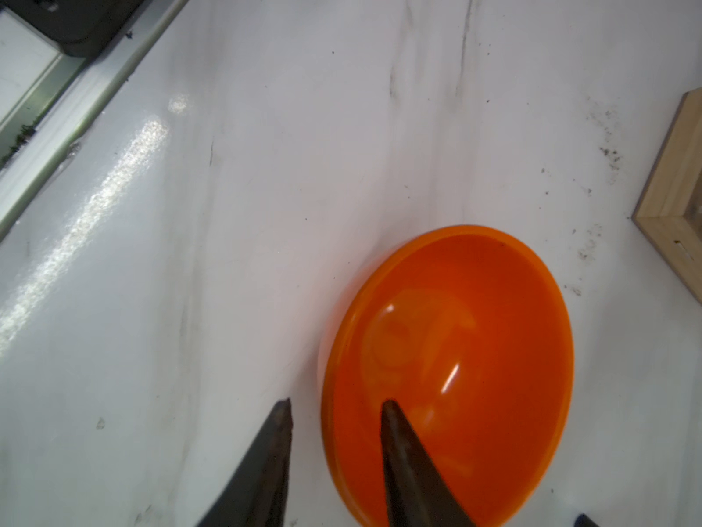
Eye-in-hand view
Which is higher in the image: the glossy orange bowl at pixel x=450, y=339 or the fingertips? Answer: the glossy orange bowl at pixel x=450, y=339
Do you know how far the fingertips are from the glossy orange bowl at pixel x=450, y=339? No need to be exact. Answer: 7 cm
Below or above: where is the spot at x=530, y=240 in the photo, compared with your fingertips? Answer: above
